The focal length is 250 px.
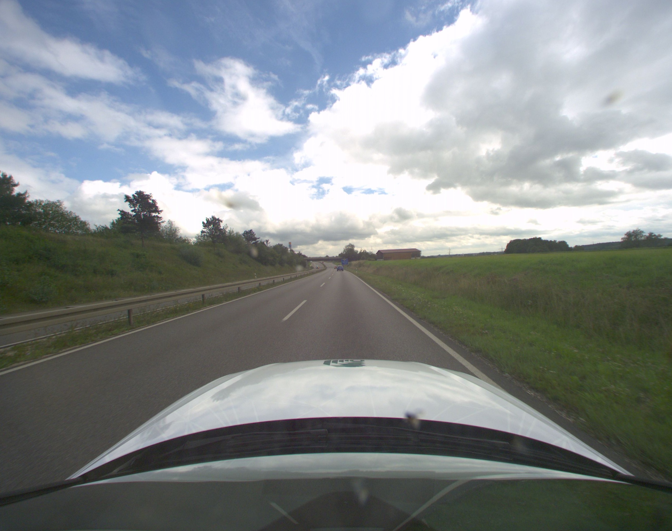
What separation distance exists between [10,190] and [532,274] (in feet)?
158

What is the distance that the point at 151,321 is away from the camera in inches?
310

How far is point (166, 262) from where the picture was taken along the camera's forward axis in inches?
1337

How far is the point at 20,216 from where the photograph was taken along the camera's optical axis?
28.8m

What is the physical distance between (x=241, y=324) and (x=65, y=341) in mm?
3958

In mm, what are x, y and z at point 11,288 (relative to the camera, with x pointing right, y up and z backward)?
(-20037, -1497, -15296)

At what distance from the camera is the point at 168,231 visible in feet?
169

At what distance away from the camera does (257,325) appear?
671cm

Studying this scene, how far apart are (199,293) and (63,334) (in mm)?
4496

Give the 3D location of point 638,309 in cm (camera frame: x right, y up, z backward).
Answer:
(651, -98, -550)

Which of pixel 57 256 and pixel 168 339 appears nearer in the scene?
pixel 168 339

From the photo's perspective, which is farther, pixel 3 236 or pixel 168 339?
pixel 3 236

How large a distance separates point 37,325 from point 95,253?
27.8m

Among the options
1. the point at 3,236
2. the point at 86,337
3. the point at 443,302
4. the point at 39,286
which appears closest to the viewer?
the point at 86,337

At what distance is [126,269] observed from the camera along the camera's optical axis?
26.0 metres

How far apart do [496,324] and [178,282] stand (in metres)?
33.4

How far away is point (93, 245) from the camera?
89.7 feet

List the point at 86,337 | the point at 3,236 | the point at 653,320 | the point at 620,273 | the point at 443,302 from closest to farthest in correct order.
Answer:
1. the point at 653,320
2. the point at 86,337
3. the point at 620,273
4. the point at 443,302
5. the point at 3,236

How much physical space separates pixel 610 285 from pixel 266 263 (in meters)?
75.1

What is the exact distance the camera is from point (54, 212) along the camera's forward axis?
3034cm

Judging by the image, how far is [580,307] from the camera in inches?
260

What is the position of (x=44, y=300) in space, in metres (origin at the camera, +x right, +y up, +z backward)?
(-19.01, -2.30, -16.13)

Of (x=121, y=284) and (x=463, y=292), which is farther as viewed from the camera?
(x=121, y=284)
